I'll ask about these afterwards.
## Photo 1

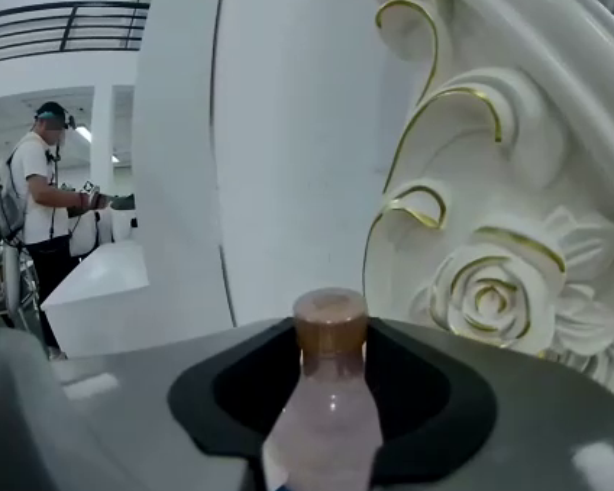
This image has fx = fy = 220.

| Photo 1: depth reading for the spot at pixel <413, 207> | 10.7 centimeters |
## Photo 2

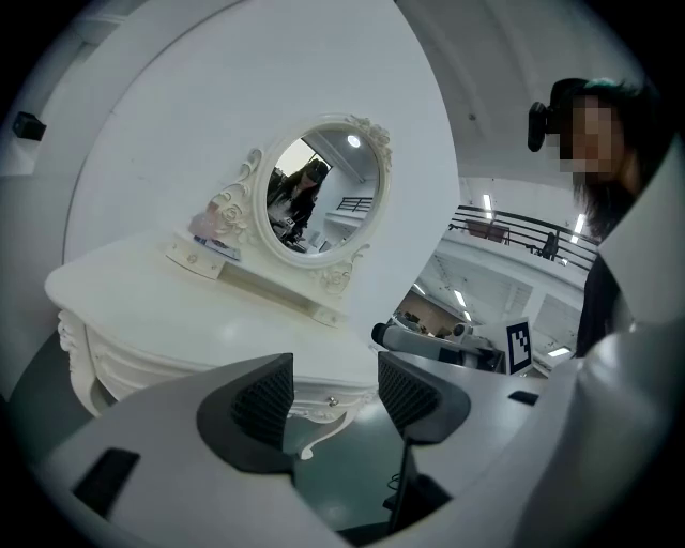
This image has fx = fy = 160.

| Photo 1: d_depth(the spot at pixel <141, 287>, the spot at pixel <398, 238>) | 49.4 centimeters |
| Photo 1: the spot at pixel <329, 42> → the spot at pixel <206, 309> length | 81.1 centimeters |
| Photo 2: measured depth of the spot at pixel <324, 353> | 46.3 centimeters |
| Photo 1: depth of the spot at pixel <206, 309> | 74.5 centimeters |
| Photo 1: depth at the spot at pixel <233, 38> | 42.3 centimeters |
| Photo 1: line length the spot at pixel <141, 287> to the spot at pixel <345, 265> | 67.7 centimeters |
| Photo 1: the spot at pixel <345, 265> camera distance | 24.5 centimeters |
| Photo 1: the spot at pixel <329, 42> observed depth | 18.6 centimeters |
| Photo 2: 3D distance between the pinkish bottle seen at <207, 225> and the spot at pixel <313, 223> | 39.1 centimeters |
